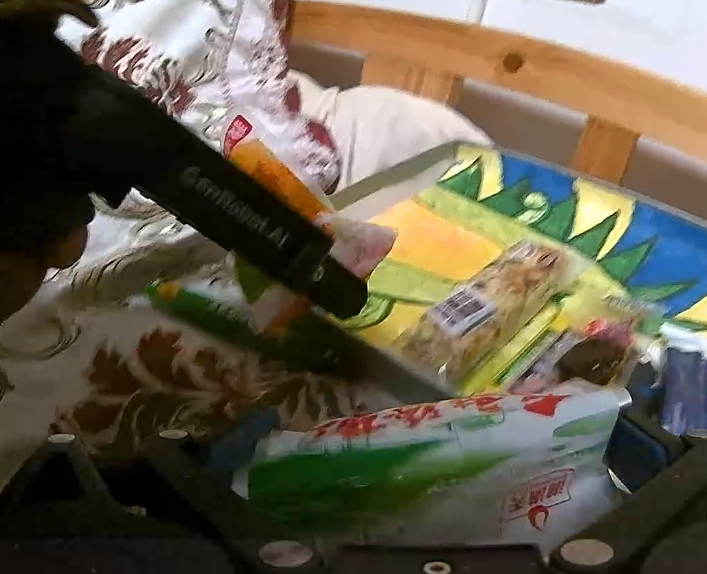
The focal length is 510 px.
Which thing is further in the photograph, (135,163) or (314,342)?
(314,342)

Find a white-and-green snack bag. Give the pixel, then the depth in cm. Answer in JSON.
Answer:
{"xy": [431, 467], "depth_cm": 10.9}

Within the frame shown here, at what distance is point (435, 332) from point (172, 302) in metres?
0.16

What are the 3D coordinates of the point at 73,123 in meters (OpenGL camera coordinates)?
(-0.074, 0.041, -0.114)

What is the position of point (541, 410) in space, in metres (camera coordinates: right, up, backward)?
(0.043, -0.029, -0.113)

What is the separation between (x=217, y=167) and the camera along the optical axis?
0.13 m

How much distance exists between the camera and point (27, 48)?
0.338 feet

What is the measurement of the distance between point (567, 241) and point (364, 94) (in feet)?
0.82

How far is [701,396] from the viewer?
206mm

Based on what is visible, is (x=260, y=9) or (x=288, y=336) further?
(x=260, y=9)

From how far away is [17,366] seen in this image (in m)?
0.23

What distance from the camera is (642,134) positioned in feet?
1.16

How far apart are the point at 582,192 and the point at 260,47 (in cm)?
36.4

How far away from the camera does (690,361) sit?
235 millimetres

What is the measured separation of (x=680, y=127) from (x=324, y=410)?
33.6cm

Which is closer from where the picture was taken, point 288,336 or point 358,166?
point 288,336

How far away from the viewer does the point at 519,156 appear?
16.52 inches

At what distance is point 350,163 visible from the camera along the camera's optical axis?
1.439 ft
